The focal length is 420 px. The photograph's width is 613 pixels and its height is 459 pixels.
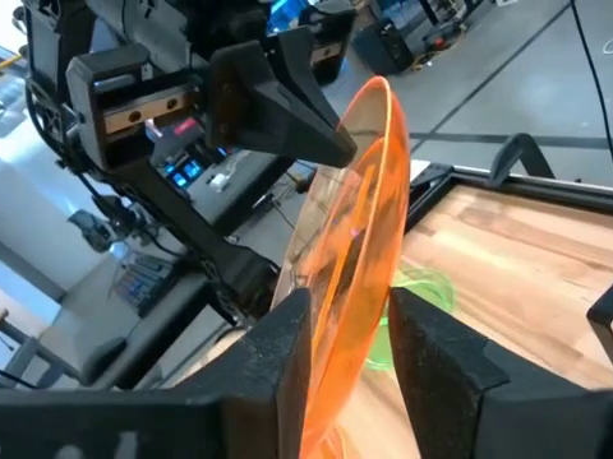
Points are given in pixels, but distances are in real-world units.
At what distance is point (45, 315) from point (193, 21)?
17.678 ft

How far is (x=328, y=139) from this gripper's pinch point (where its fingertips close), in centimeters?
11.8

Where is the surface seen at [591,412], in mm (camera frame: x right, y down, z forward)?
(28, 18, 39)

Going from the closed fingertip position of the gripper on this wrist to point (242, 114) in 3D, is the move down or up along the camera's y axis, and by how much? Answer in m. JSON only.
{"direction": "up", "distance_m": 0.082}

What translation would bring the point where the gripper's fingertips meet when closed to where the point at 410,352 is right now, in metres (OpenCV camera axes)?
(0.009, 0.007, -0.022)

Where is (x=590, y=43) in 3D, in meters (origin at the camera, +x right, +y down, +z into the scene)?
(1.747, -1.142, 2.487)

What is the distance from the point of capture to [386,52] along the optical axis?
187.67 inches

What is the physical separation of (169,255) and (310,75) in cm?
96.7

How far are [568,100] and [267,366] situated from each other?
8.816 feet

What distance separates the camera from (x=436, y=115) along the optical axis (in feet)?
10.605

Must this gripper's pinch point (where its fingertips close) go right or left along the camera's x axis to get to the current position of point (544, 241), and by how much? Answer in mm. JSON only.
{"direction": "right", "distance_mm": 266}

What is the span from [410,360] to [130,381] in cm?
90.2

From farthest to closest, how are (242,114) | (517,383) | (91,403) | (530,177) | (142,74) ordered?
(530,177)
(242,114)
(142,74)
(517,383)
(91,403)

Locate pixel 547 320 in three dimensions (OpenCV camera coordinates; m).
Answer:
(0.238, 0.090, 0.400)

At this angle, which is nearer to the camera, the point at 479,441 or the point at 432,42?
the point at 479,441

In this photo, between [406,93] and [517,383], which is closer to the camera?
[517,383]

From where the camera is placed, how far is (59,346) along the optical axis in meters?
3.737

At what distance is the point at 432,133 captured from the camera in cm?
304.0

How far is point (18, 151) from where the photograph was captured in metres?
4.679

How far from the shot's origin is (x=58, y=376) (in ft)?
9.570

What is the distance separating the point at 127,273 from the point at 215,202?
43.5 centimetres

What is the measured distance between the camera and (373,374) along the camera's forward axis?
1.623 feet

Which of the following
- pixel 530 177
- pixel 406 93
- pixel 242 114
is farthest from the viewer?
pixel 406 93

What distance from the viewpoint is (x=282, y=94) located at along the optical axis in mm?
211

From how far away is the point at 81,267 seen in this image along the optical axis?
16.824 feet

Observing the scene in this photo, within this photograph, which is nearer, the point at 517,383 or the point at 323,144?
the point at 517,383

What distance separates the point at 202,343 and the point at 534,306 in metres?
0.680
